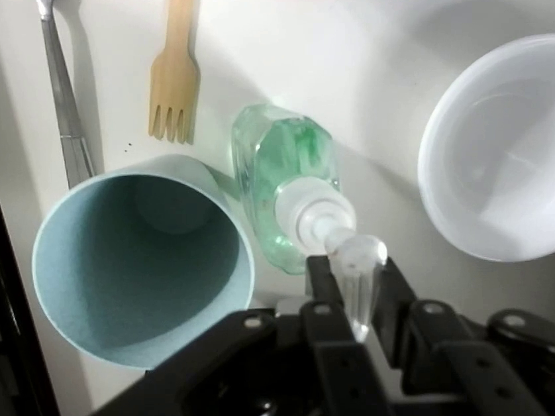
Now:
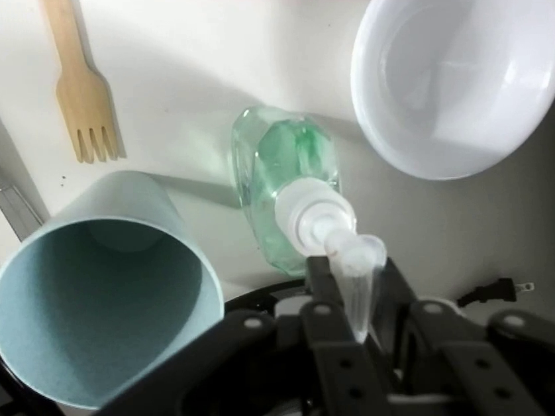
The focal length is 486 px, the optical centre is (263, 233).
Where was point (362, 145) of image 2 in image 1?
[411, 203]
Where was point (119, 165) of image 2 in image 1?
[183, 150]
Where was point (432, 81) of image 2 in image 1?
[495, 164]
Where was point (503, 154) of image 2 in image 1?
[544, 252]
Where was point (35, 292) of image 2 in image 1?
[78, 233]
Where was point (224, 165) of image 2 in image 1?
hidden
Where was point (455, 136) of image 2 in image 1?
[503, 221]
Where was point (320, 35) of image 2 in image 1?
[405, 90]
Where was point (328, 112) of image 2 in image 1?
[391, 166]
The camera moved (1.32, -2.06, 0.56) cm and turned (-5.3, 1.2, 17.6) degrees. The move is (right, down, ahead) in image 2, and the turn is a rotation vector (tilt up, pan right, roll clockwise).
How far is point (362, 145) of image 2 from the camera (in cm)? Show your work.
Match in image 1: (411, 203)
Lens distortion: small
Without the rotation = (411, 203) rotated by (5.3, -1.2, -17.6) degrees = (379, 116)
Shift in y = 116 - 145 = -29 px
Pixels from centre = 116 - 233 = -117 px
Depth = (focal length * move down - pixels from centre * move ahead) / shift = (486 * (-2.06) - (-117) * 0.56) / (-29) = (-1001.16 - (-65.52)) / (-29) = -935.64 / (-29) = 32.3 cm
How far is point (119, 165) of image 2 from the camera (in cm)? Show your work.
Match in image 1: (183, 150)
Lens distortion: small
Without the rotation = (183, 150) rotated by (5.3, -1.2, -17.6) degrees = (142, 134)
Shift in y = 134 - 165 = -31 px
Pixels from centre = 134 - 233 = -99 px
Depth = (focal length * move down - pixels from centre * move ahead) / shift = (486 * (-2.06) - (-99) * 0.56) / (-31) = (-1001.16 - (-55.44)) / (-31) = -945.72 / (-31) = 30.5 cm
